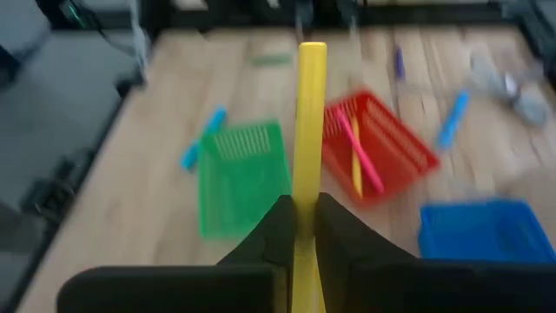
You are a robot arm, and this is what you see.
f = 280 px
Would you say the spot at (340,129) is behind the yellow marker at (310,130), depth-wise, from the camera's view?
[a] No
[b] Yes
b
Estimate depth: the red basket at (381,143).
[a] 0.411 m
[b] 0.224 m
a
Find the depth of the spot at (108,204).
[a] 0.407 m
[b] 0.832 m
a
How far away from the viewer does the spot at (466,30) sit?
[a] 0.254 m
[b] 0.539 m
b
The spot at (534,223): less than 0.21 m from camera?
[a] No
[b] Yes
a
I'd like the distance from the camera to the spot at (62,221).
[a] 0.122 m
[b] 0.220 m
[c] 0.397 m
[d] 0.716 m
c
